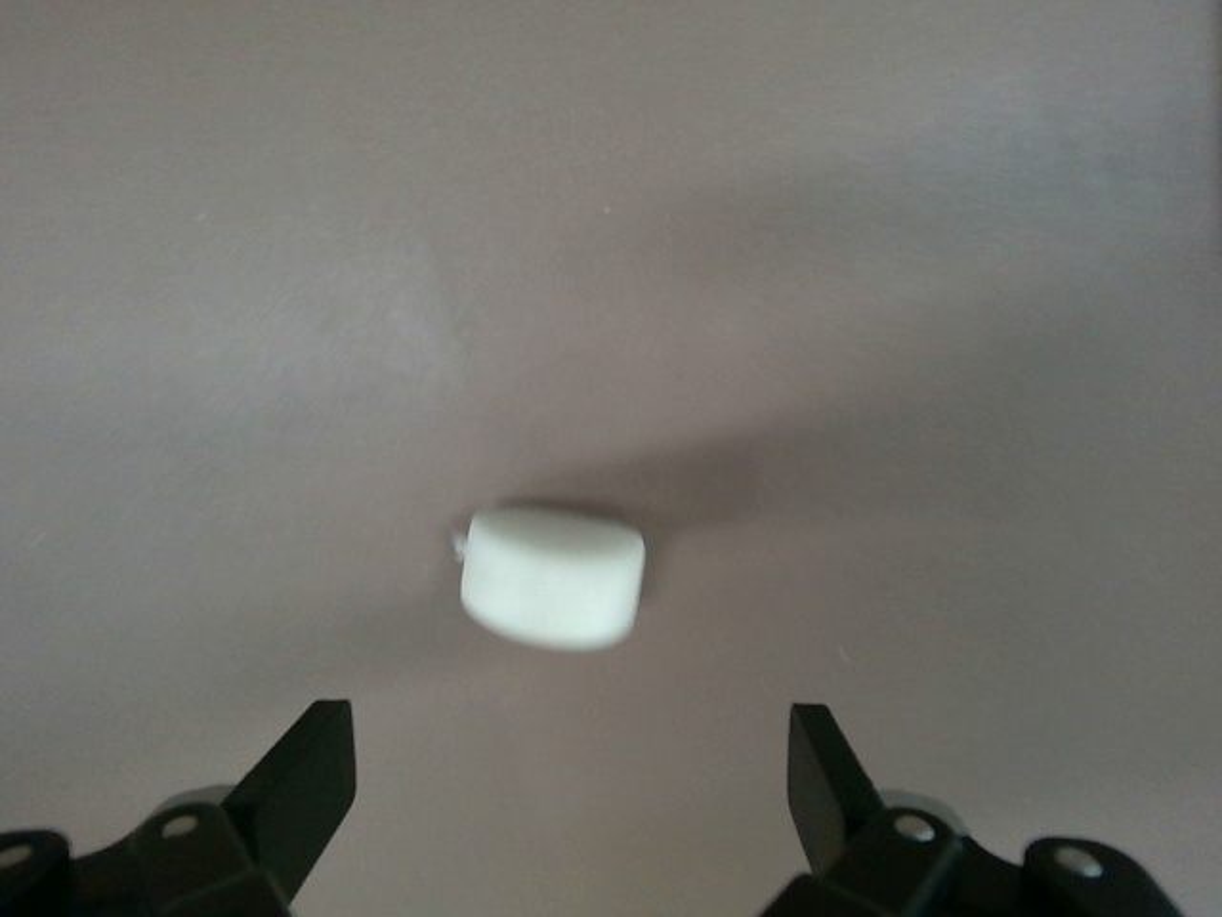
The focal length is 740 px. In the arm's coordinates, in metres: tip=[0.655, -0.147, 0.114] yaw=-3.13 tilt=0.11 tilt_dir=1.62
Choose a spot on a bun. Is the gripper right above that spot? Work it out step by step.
Bun: pixel (554, 574)
Going straight down, the gripper lands at: (584, 606)
Offset right in the picture ≈ -0.009 m
Offset up in the picture ≈ 0.011 m
Picture right, in the arm's axes = (cos(yaw), sin(yaw)) = (cos(-3.13), sin(-3.13)) = (-1.000, -0.012)
Picture up, in the arm's axes = (-sin(yaw), cos(yaw)) = (0.012, -1.000)
Move = offset right × picture right + offset up × picture up = -0.009 × (-1.000, -0.012) + 0.011 × (0.012, -1.000) = (0.009, -0.011) m
Goal = tip + move = (0.655, -0.147) + (0.009, -0.011) = (0.664, -0.158) m
Length of the move = √(0.009² + (-0.011)²) = 0.014 m
Lined up (within 0.02 m)? 0.014 < 0.02, so yes
